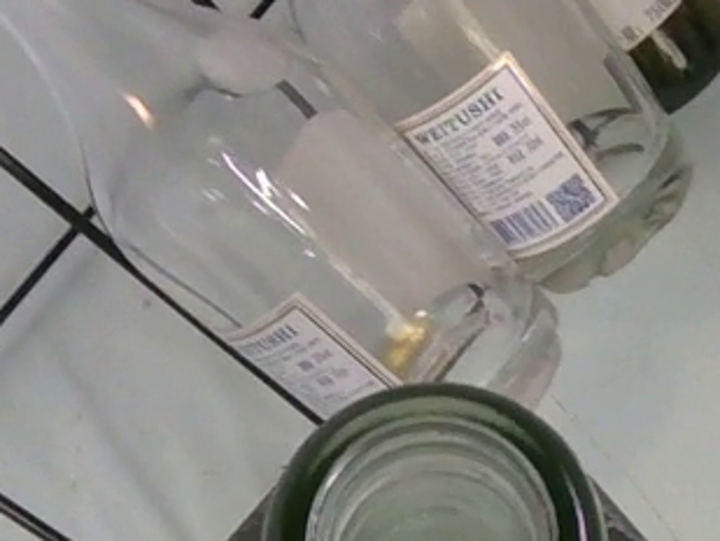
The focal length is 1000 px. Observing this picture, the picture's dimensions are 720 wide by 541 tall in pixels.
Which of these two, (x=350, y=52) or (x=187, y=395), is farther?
(x=187, y=395)

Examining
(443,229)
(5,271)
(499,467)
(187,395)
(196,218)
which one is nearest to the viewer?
(499,467)

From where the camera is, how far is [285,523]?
0.106 metres

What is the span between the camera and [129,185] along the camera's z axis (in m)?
0.314

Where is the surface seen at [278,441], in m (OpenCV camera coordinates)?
(-0.033, 0.071, 0.413)

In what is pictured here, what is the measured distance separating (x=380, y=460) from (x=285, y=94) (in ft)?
0.719

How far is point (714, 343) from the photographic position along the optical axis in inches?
15.60

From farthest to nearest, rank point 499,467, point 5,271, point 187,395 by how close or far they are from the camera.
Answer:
point 5,271
point 187,395
point 499,467

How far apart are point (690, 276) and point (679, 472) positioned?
87 mm

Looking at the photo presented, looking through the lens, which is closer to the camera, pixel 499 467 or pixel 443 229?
pixel 499 467

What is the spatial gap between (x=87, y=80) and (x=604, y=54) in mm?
181

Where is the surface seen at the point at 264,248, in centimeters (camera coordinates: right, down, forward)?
(-2.8, -0.6, 31.0)

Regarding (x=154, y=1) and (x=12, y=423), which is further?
(x=12, y=423)

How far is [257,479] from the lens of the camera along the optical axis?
0.406 metres

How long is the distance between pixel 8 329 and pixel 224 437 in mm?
118

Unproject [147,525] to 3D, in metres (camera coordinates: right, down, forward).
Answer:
(-0.085, 0.103, 0.406)

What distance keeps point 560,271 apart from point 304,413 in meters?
0.125

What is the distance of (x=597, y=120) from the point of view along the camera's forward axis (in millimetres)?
347

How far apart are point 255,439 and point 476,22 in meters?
0.190

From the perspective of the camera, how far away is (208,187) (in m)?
0.310

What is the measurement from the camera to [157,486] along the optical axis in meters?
0.413

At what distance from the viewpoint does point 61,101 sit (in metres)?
0.316

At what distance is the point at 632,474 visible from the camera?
37.7cm
